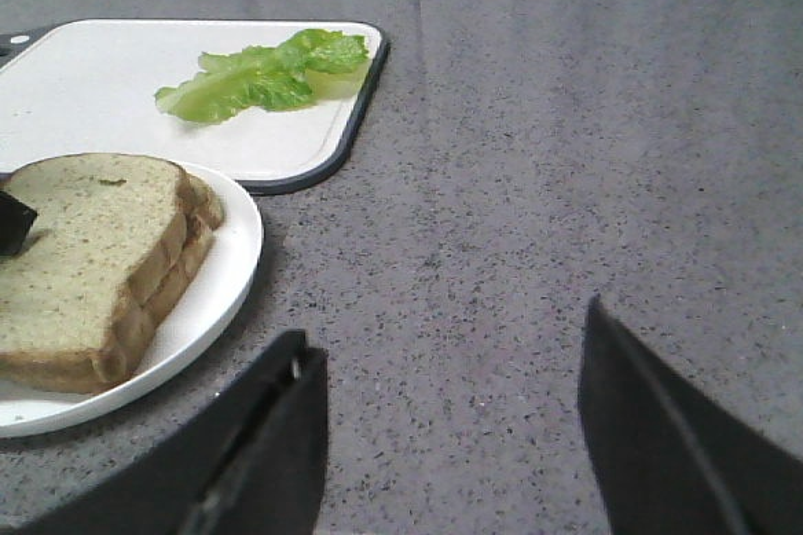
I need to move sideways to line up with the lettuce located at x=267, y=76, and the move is 12.7cm to the left.
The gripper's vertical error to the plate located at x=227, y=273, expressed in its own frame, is 8.9cm down.
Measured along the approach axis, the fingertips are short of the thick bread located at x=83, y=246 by 18.8cm.
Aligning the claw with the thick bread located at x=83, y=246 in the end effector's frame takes 16.8cm to the left and 6.5cm down.
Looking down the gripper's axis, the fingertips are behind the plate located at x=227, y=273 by 20.8cm.
